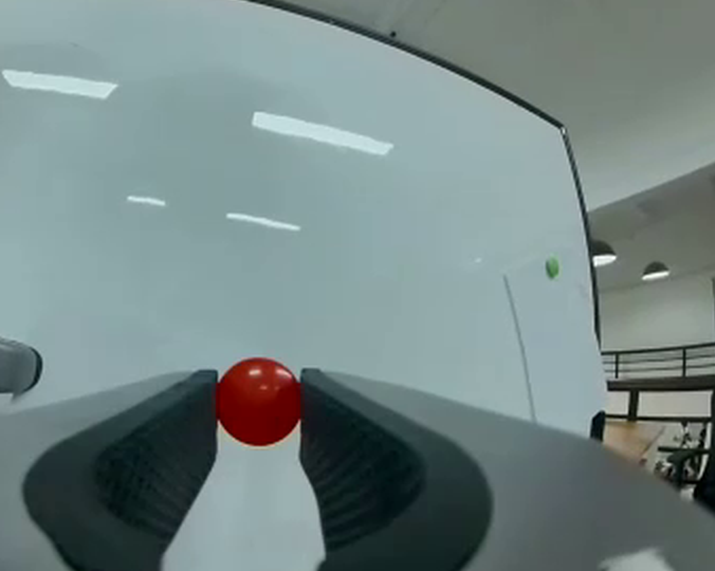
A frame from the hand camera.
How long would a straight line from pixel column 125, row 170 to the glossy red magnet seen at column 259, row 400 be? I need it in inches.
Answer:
about 9.8 in
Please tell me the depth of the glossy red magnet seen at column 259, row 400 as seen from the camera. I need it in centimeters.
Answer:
about 11.4 cm
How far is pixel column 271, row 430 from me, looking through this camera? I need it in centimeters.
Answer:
about 11.7 cm
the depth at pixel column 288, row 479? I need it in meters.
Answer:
about 0.278 m
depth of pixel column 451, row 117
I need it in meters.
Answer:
about 0.444 m
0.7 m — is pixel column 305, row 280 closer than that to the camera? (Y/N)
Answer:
Y
